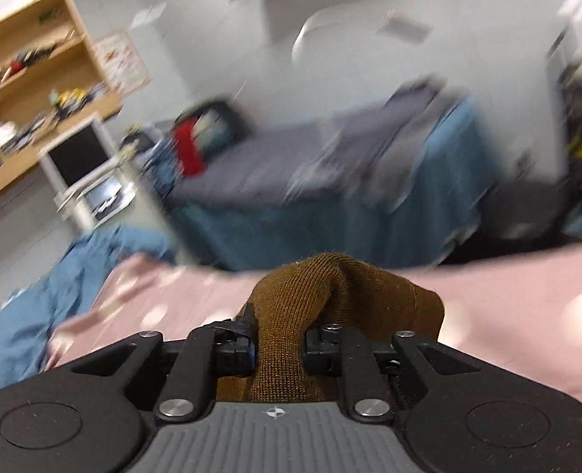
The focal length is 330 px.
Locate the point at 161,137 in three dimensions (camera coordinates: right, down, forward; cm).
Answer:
(-90.5, -69.2, 214.1)

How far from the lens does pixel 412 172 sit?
2.483 feet

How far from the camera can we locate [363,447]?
4.7 centimetres

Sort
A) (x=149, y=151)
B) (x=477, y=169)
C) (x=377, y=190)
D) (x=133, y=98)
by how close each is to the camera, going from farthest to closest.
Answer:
(x=133, y=98)
(x=149, y=151)
(x=477, y=169)
(x=377, y=190)

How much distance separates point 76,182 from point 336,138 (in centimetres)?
122.2

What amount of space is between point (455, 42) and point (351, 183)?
71.9 cm

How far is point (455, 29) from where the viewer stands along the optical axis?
89.3 centimetres

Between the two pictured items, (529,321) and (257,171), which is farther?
(257,171)

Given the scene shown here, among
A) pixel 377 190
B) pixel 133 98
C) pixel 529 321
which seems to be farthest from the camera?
pixel 133 98

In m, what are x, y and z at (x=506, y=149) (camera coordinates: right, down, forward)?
(0.820, -0.321, 1.040)

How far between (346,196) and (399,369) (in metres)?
0.747

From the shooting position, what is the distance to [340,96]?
149.3 cm

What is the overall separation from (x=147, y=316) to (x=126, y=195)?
2.782ft

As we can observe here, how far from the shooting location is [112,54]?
2.089 metres

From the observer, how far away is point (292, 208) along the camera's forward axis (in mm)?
1006

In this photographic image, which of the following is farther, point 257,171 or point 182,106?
point 182,106

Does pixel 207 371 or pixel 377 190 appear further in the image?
pixel 377 190

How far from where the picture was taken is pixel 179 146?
1.776 metres

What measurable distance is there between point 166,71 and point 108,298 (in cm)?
228.4

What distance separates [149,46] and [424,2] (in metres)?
2.275

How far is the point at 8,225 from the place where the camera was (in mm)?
1353

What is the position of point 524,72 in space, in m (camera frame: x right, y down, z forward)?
(0.786, -0.537, 0.810)

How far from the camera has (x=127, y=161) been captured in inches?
54.03
